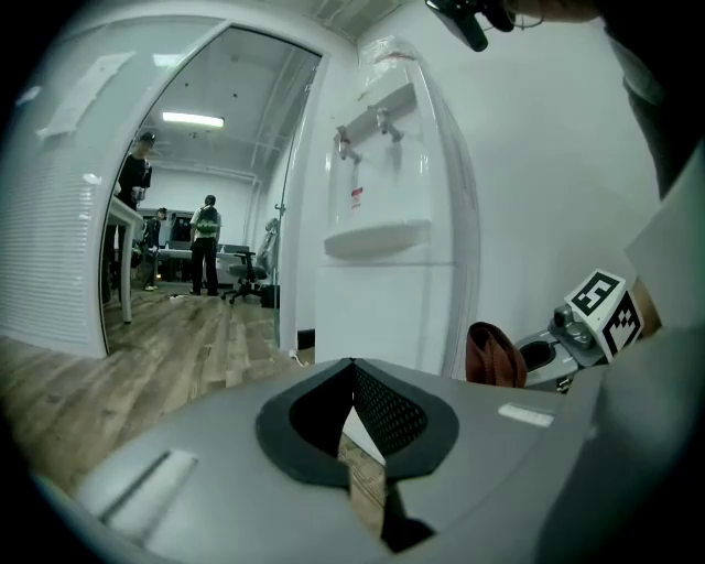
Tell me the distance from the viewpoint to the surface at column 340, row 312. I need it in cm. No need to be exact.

About 32 centimeters.

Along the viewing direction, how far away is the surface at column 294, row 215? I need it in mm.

About 741 millimeters.

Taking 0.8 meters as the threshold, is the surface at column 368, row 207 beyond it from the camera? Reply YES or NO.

NO.

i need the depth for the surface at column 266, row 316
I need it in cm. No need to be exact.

About 136 centimeters.

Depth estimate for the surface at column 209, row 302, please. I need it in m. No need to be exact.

About 1.65 meters.

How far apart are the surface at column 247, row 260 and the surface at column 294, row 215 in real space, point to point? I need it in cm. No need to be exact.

About 157 centimeters.

